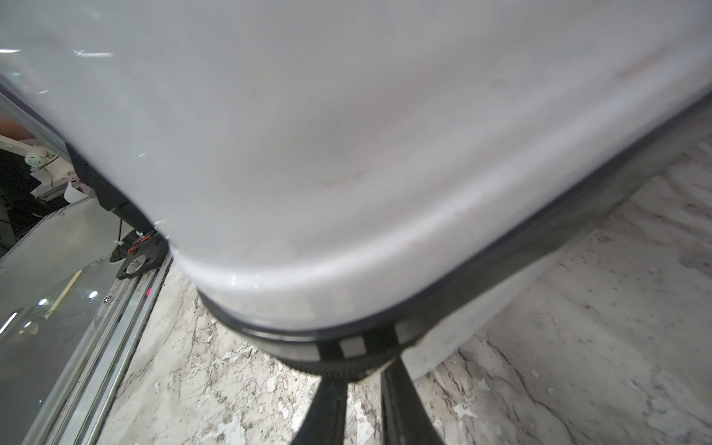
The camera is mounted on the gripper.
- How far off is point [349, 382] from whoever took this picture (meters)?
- Approximately 0.077 m.
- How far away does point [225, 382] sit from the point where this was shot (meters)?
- Approximately 0.213 m.
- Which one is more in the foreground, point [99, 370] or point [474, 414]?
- Point [474, 414].
